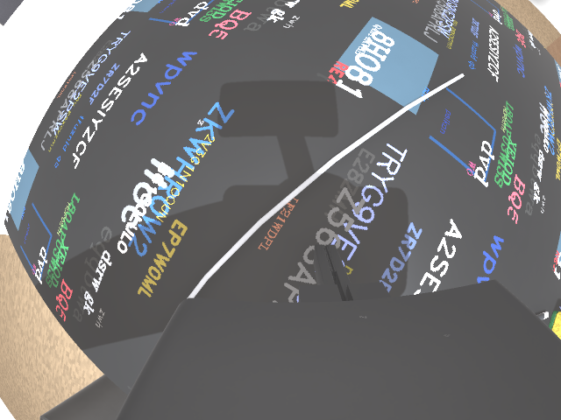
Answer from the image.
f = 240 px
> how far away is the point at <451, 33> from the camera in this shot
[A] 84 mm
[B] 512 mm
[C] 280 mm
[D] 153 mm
[D]
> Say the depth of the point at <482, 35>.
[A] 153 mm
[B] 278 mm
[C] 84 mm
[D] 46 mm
[A]
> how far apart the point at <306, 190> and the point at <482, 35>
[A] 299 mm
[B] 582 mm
[A]
